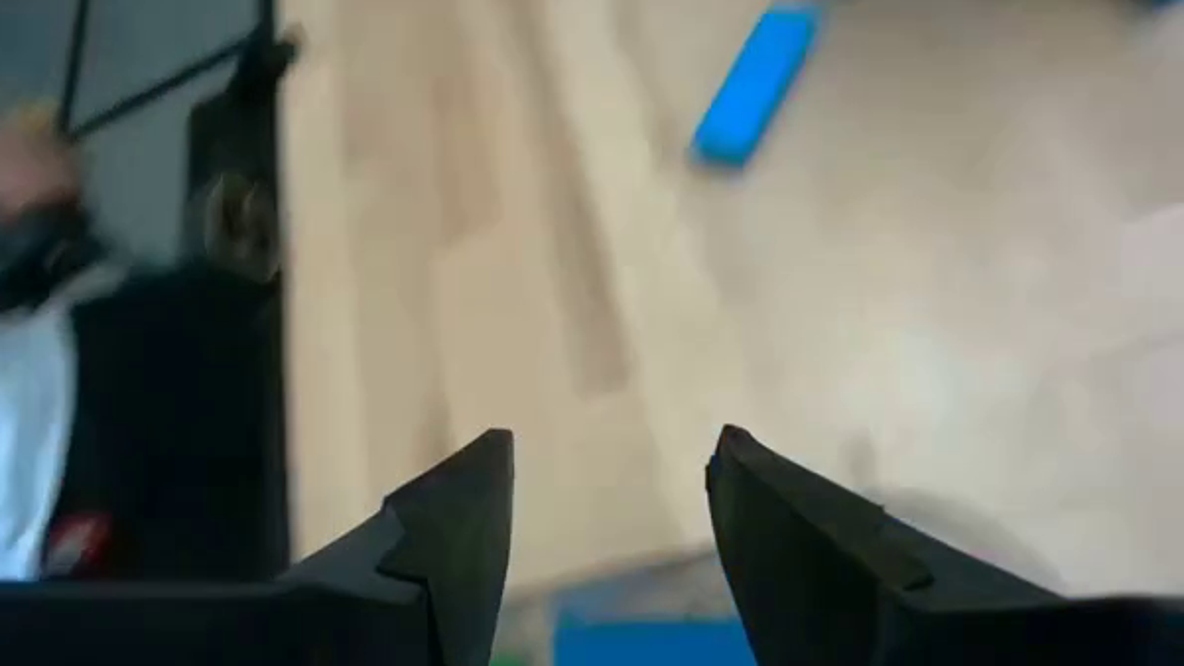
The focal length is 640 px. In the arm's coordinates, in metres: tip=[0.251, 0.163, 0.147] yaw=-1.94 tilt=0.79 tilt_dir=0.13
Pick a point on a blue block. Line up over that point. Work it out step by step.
Blue block: at (771, 60)
Spot straight below the gripper: (760, 504)
Offset right in the picture ~ 0.024 m
Offset up in the picture ~ 0.191 m
Picture right, in the arm's axes = (cos(yaw), sin(yaw)) = (cos(-1.94), sin(-1.94)) = (-0.361, -0.933)
Picture up, in the arm's axes = (-sin(yaw), cos(yaw)) = (0.933, -0.361)
Move = offset right * picture right + offset up * picture up = 0.024 * (-0.361, -0.933) + 0.191 * (0.933, -0.361) = (0.170, -0.091) m
Target = tip + move = (0.251, 0.163) + (0.170, -0.091) = (0.421, 0.072) m
Distance to move = sqrt(0.170**2 + (-0.091)**2) = 0.193 m
Already lined up (within 0.02 m)? 0.193 >= 0.02, so no
